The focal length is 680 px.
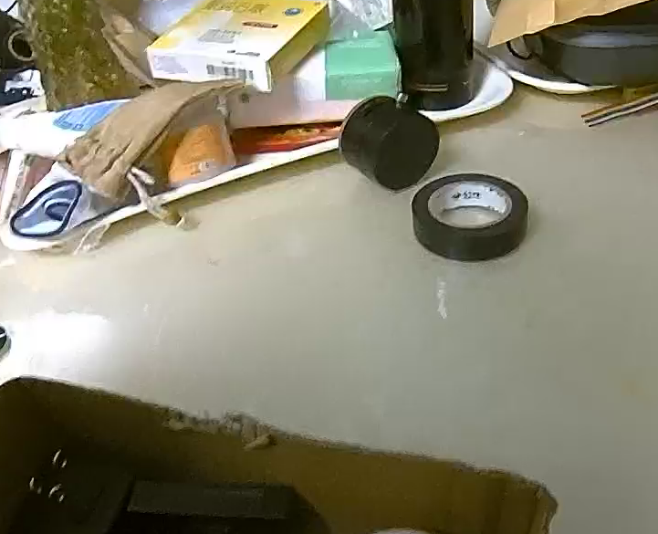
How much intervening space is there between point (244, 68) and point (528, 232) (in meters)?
0.232

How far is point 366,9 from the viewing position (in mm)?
560

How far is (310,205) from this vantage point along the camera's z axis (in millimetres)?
477

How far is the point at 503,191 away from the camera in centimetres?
42.8

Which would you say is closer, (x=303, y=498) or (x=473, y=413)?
(x=303, y=498)

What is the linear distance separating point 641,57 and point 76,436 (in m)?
0.487

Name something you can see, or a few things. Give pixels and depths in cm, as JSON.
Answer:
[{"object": "black tape roll", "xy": [469, 215], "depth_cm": 43.9}, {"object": "cardboard box", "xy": [399, 461], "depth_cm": 22.0}, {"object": "black cap", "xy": [391, 140], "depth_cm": 44.4}]

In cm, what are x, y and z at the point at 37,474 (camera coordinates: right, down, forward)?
(-13.6, 8.8, 28.4)

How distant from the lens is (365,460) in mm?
226

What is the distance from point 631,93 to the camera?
0.539 m

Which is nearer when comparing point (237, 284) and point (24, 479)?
point (24, 479)

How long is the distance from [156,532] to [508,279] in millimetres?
242

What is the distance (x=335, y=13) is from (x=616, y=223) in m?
0.292

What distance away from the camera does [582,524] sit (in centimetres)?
26.6

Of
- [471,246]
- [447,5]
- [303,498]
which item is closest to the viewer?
[303,498]

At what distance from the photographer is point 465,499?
21.7 centimetres

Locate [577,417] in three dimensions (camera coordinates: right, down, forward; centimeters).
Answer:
(12.0, 7.1, 31.0)

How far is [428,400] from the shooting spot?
333mm
